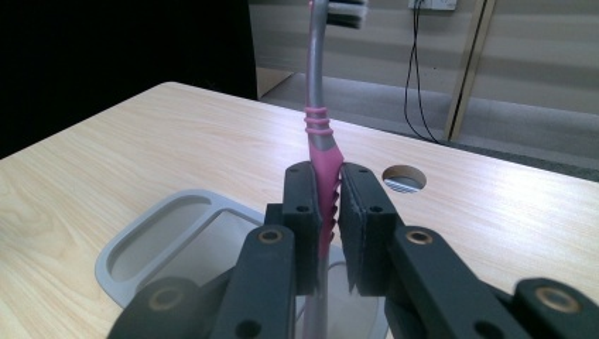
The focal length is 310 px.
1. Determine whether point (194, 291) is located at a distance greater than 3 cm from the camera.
Yes.
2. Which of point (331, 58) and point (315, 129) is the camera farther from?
Point (331, 58).
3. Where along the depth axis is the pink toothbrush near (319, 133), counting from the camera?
9.9 cm.
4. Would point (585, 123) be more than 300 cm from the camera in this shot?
No.
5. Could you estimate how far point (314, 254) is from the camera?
7.9 cm.
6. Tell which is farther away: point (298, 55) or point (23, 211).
Point (298, 55).
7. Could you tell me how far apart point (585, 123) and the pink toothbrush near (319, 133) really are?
165.1 cm.
